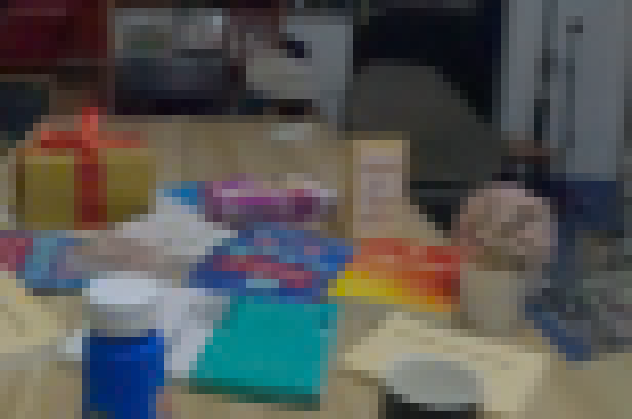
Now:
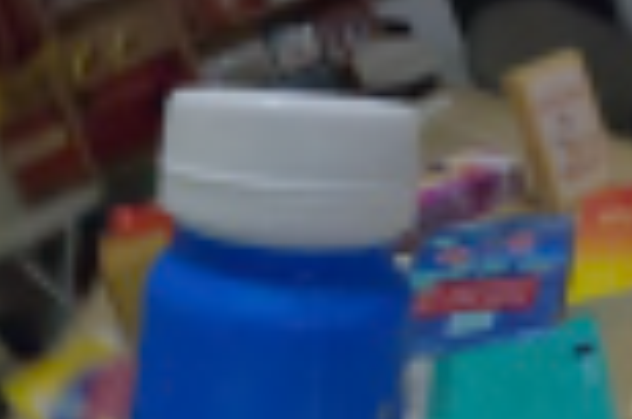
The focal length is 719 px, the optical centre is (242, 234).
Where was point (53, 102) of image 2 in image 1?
out of view
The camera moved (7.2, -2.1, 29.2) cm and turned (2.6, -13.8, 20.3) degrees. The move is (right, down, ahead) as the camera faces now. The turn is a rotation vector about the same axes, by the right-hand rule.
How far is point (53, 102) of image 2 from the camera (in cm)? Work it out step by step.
In image 1: out of view, so can't triangulate
Depth by eye ~ 329.0 cm
